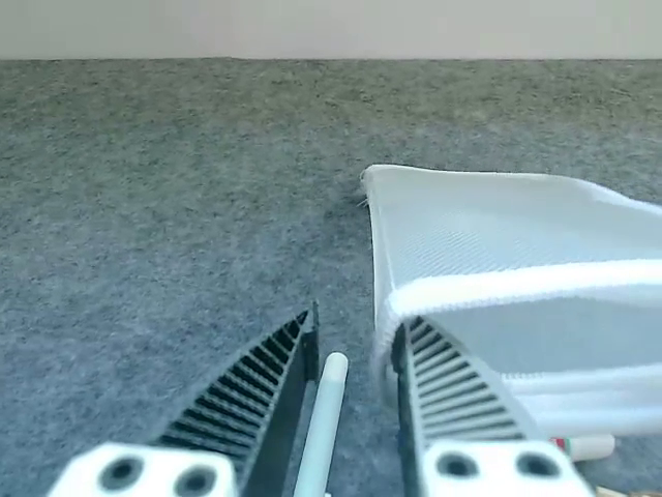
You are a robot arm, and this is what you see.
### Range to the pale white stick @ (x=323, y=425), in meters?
0.202m

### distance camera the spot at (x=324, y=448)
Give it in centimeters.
19.6cm

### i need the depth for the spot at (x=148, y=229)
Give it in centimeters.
29.7cm

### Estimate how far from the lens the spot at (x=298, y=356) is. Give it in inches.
4.2in

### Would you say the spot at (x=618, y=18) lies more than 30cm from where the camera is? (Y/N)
Y

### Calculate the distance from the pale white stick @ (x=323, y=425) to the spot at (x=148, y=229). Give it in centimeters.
17.2cm

